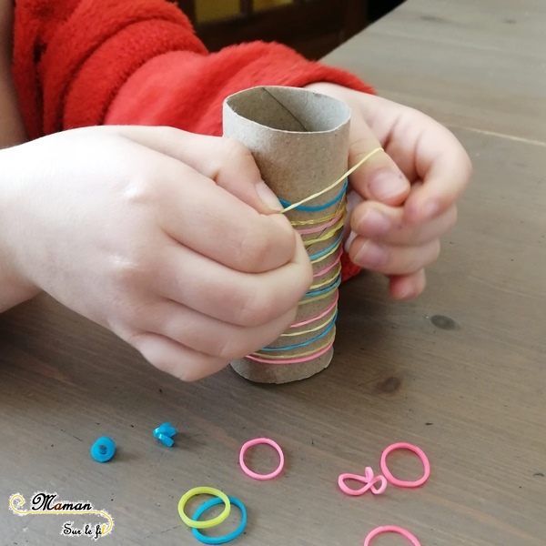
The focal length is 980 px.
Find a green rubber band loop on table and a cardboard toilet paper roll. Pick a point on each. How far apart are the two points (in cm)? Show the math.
Green rubber band loop on table: pixel (206, 521), depth ≈ 33.9 cm
Cardboard toilet paper roll: pixel (297, 174), depth ≈ 35.6 cm
Difference across the image ≈ 12.6 cm
Depth difference = 35.6 - 33.9 = 1.7 cm
Total distance = √(difference across the image² + depth difference²) = √(12.6² + 1.7²) = 12.7 cm
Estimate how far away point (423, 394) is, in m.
0.39
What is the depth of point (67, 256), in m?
0.35
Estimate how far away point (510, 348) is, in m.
0.41
